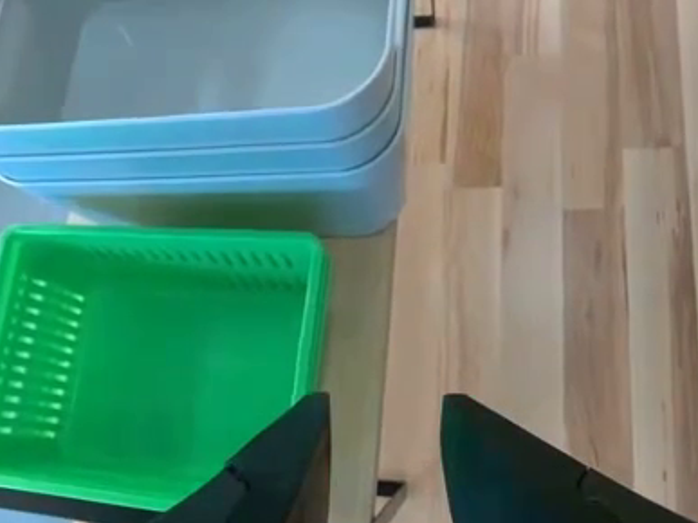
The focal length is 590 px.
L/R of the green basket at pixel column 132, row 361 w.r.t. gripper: Left.
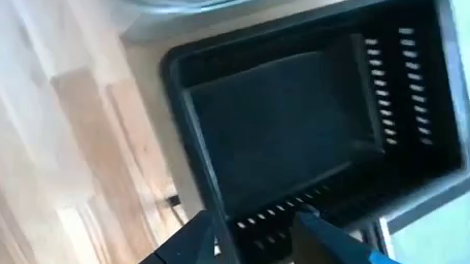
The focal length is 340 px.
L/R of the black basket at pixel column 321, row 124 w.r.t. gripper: Right.
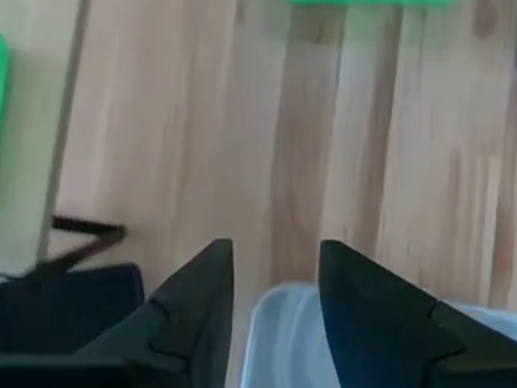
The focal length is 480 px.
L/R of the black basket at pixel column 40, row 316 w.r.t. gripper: Left.
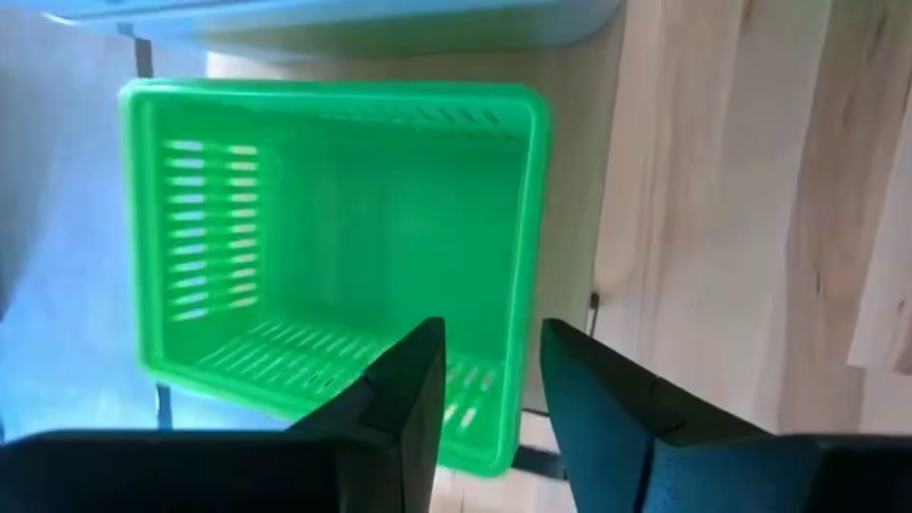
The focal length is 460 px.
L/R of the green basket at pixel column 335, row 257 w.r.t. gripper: Left.
